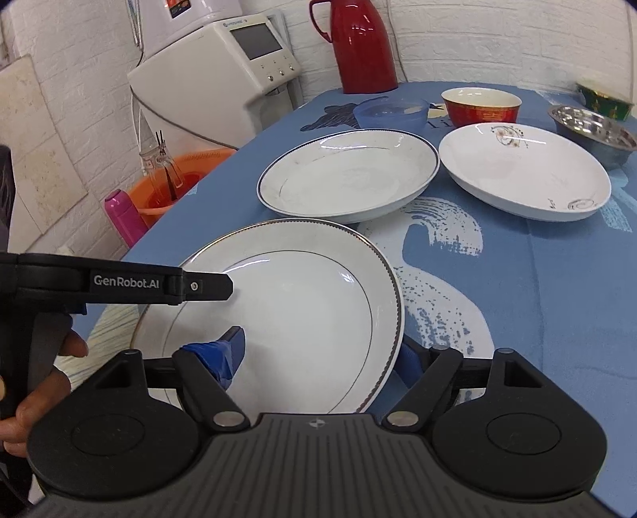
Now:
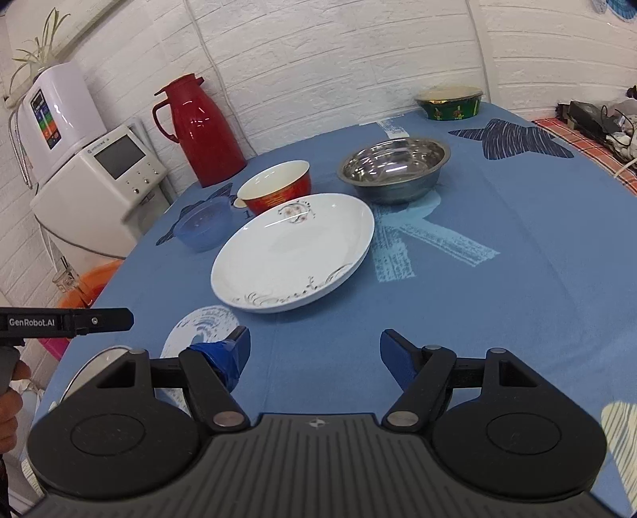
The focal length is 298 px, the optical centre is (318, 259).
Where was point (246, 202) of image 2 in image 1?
[452, 107]
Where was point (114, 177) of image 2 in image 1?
[249, 58]
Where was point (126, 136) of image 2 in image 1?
[264, 24]
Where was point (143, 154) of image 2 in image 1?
[280, 47]
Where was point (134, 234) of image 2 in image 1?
[255, 124]
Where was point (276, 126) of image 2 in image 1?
[435, 60]
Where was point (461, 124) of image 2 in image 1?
[615, 123]
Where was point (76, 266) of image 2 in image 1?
[168, 145]
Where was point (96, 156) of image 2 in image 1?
[231, 31]
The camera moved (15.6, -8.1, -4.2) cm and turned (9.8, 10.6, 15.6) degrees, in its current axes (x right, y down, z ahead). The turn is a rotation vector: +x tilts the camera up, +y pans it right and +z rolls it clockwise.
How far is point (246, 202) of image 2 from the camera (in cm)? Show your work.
In image 1: (452, 107)
Lens distortion: too large to triangulate
Depth by eye ≈ 38.6 cm
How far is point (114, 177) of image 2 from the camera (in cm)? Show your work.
In image 1: (249, 58)
Lens distortion: too large to triangulate
Depth by eye ≈ 61.3 cm
